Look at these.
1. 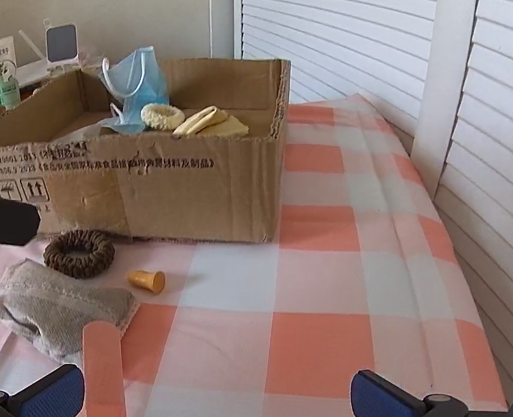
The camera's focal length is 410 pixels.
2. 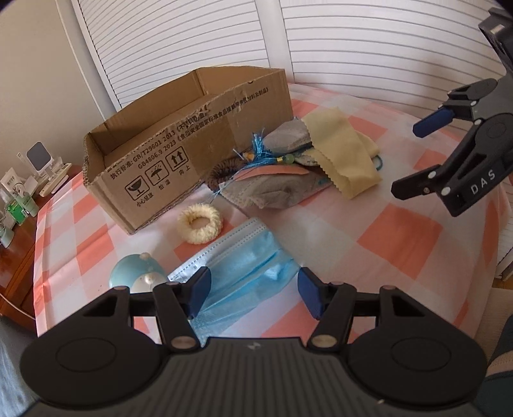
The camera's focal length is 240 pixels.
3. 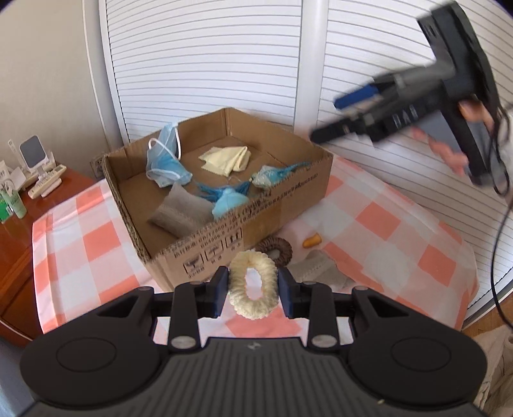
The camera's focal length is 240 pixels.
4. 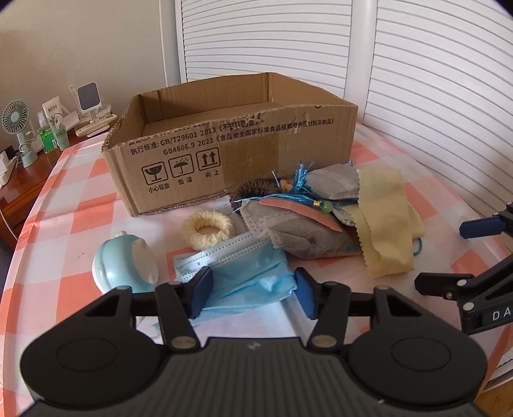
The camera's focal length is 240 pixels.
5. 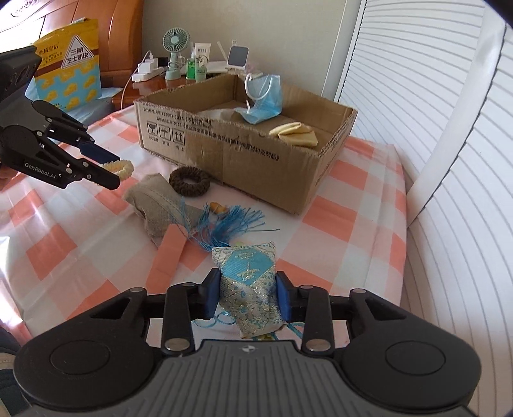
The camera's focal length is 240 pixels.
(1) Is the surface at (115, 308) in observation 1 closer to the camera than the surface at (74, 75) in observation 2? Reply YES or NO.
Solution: YES.
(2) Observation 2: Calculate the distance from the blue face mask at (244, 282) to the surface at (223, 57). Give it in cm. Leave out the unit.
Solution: 52.2
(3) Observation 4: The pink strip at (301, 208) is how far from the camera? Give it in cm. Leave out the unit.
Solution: 17.0
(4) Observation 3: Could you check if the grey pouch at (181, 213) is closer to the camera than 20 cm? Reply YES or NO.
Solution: NO.
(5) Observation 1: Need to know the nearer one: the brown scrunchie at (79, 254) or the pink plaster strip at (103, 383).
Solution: pink plaster strip
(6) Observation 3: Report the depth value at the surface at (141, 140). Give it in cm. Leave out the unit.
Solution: 33.1
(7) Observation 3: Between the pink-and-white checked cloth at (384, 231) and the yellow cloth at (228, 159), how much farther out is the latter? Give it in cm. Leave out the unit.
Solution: 4.9
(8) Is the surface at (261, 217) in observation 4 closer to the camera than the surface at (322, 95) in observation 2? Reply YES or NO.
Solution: YES.
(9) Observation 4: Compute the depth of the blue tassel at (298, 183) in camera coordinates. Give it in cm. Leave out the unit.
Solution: 20.9
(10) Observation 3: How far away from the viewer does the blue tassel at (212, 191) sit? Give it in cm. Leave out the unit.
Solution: 30.6
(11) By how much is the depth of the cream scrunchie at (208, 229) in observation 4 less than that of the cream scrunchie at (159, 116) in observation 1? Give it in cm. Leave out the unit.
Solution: 19.9
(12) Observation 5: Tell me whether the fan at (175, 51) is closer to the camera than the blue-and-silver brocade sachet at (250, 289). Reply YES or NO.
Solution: NO.
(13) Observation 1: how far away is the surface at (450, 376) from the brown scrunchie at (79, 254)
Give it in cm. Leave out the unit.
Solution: 24.1
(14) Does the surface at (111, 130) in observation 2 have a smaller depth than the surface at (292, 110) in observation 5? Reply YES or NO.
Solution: YES.
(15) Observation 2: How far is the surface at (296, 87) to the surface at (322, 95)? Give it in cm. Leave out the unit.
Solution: 6.3
